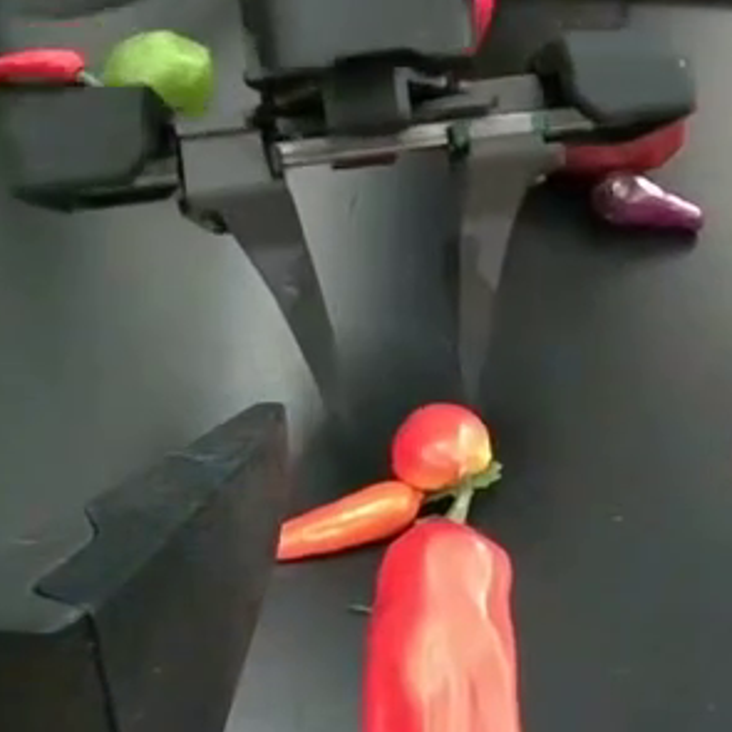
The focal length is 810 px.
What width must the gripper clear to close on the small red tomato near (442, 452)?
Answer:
1.2 in
